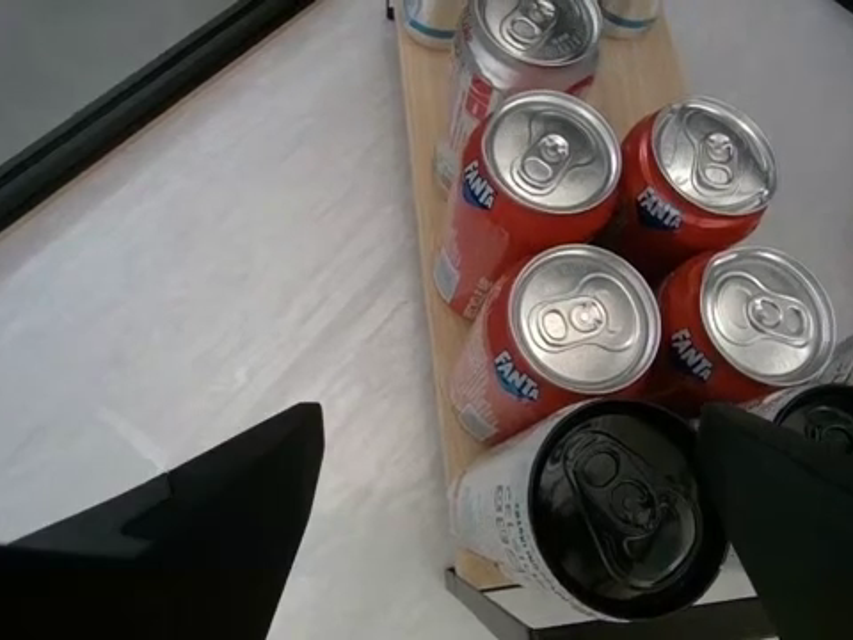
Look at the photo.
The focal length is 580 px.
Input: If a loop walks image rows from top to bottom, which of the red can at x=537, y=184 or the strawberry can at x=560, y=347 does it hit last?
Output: the strawberry can
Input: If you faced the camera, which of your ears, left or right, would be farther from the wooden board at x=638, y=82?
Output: right
